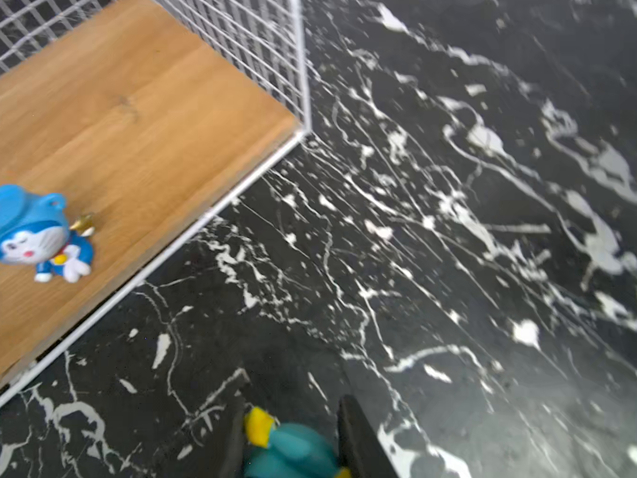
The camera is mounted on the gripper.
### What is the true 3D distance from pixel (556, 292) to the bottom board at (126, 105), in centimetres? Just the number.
26.4

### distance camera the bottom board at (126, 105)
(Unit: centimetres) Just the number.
19.9

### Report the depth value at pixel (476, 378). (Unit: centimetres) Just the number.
14.5

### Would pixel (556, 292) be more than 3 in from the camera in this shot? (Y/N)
Y

